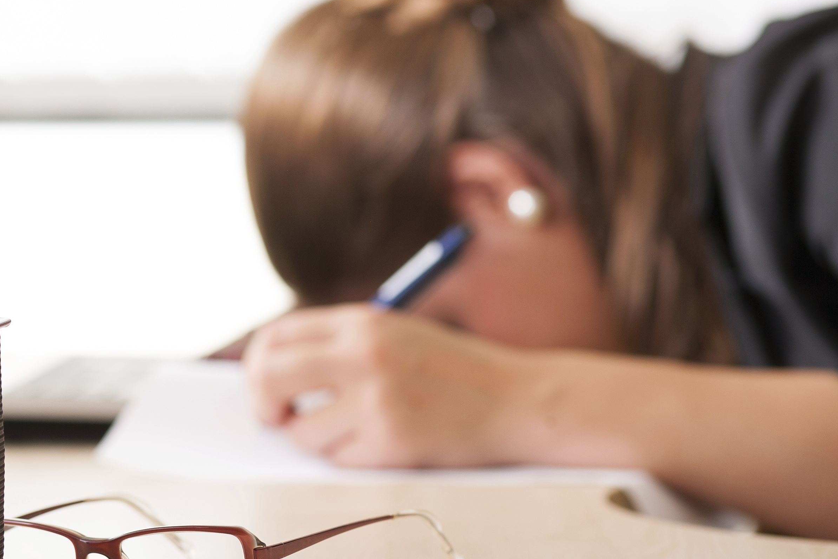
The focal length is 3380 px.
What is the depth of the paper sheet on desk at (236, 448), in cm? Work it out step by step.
Endpoints: (98, 456), (749, 518)
Real span ≈ 27.6 cm
Span in pixels = √((749 − 98)² + (518 − 456)²) = 654 px
Distance from the camera = focal length × real span / span in pixels = 3380 × 27.6 / 654 = 142.6 cm
